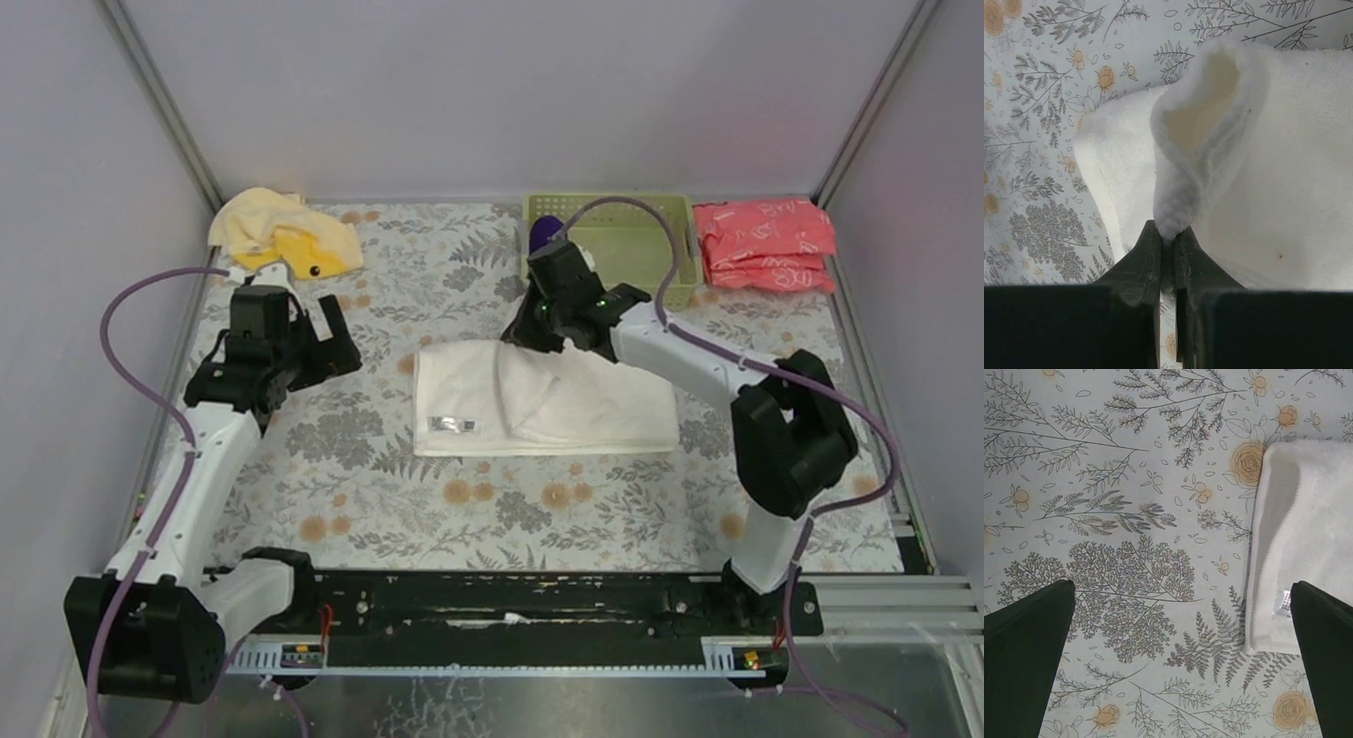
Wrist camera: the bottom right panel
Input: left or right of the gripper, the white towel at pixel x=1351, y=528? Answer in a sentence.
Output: To line up with the white towel at pixel x=1351, y=528, the gripper must shift right.
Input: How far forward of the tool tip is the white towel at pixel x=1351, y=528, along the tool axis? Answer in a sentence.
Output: Looking down the gripper's axis, the fingertips are behind the white towel at pixel x=1351, y=528 by 0.148 metres.
